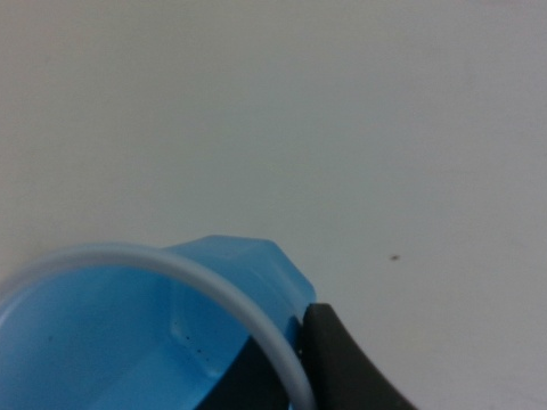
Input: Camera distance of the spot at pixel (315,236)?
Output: 275 mm
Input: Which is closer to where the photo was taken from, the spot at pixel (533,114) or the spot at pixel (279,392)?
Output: the spot at pixel (279,392)
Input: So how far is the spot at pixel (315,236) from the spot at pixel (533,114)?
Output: 125 mm
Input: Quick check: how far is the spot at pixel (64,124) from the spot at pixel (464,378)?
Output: 258 mm
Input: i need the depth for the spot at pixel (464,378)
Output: 262 mm
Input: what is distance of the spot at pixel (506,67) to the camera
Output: 265 mm
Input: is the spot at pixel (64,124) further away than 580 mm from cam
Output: no
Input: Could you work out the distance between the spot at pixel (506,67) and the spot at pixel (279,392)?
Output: 239 mm
